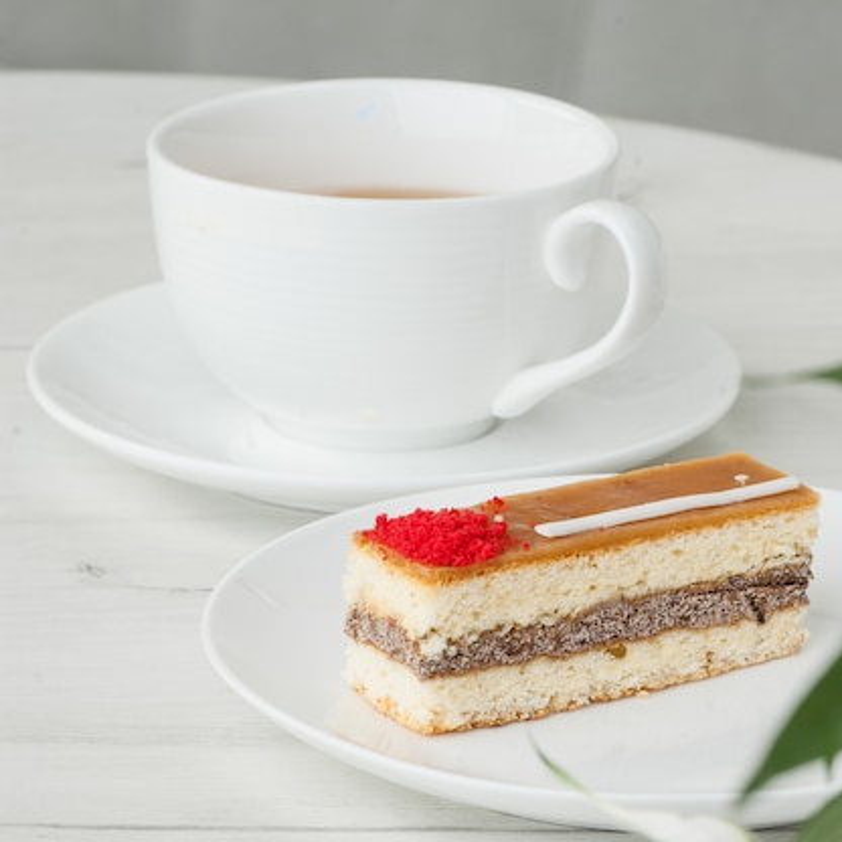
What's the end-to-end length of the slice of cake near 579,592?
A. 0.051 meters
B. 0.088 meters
B.
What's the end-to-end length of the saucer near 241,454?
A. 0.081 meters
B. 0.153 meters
B.
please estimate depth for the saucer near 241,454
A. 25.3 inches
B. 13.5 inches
A.
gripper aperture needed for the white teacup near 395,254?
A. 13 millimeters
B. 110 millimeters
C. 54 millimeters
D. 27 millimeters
B.
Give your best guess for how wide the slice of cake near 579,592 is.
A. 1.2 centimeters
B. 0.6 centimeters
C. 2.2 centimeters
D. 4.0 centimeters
D.
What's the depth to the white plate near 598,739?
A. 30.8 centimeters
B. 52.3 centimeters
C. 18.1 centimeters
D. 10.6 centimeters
B.
